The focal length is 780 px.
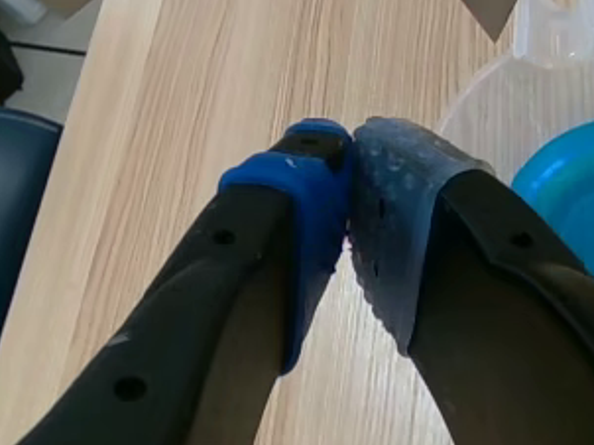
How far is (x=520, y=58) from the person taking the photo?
0.267 m

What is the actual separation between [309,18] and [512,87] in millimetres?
220

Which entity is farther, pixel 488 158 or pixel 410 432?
pixel 410 432

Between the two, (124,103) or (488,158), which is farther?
(124,103)

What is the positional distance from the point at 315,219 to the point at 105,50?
1.714 ft

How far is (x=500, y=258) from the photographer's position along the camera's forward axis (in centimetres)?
8.6

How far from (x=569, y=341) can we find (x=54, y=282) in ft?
1.547

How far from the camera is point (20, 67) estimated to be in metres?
2.082

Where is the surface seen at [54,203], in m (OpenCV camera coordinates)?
(-0.172, -0.014, 0.543)

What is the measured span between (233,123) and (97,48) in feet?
0.615

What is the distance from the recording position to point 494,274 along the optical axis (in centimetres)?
8.6

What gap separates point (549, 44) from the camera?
0.271 meters

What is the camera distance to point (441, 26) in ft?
1.339

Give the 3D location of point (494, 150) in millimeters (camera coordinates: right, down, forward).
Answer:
(74, -27, 293)

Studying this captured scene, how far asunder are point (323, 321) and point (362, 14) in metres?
0.184

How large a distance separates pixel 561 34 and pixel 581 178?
6.0 cm

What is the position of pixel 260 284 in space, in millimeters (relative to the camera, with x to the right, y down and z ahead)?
(-4, 7, 90)

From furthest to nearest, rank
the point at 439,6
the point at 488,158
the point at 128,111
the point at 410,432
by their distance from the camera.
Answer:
the point at 128,111 > the point at 439,6 > the point at 410,432 > the point at 488,158

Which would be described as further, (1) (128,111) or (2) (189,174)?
(1) (128,111)

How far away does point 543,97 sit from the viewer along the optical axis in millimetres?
283

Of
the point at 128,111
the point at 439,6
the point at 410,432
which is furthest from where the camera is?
the point at 128,111

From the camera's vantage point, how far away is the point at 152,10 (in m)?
0.573

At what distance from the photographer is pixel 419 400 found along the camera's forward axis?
33.4cm
